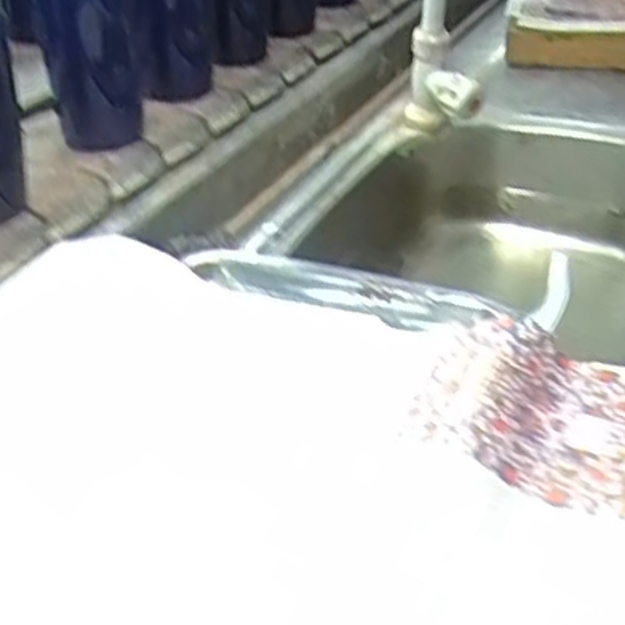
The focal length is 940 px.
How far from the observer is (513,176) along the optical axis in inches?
41.29

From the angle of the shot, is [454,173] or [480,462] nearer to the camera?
[480,462]

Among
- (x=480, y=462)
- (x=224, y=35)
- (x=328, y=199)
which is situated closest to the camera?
(x=480, y=462)

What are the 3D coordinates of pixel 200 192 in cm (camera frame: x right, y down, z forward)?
(-9.3, -9.9, 78.0)

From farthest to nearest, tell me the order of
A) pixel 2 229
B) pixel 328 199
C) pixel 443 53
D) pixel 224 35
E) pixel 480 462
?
pixel 224 35
pixel 443 53
pixel 328 199
pixel 2 229
pixel 480 462

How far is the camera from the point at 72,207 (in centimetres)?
75.7

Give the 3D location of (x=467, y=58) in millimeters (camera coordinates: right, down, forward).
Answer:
(188, -308, 1123)

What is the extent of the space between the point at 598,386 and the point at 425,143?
0.441 m

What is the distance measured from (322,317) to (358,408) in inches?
3.46

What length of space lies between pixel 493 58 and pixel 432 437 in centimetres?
70.1

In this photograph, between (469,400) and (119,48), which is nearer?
(469,400)

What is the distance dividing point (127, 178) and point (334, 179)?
7.56 inches

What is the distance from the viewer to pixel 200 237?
2.494ft

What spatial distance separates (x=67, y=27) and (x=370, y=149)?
305mm

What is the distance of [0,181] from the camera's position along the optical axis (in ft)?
2.420

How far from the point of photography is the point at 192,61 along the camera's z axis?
986mm

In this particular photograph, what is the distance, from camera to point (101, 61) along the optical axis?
2.753ft

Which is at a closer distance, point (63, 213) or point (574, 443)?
point (574, 443)

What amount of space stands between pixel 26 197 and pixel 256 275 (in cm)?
22.6

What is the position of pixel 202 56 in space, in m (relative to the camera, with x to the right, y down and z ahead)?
(-0.118, -0.274, 1.001)

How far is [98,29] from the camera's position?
824 millimetres

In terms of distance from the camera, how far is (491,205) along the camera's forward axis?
100.2 centimetres

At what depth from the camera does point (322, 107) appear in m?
0.998
